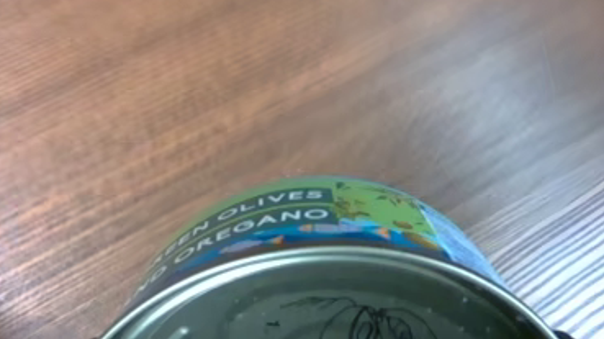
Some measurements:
Prompt: Depth reading at the point at <349, 72>? Tell me briefly.
Response: The depth is 26 centimetres.

Prompt: Depth reading at the point at <256, 46>? Tell me briefly.
Response: The depth is 25 centimetres.

Prompt: Depth reading at the point at <175, 17>? Tell me briefly.
Response: The depth is 24 centimetres.

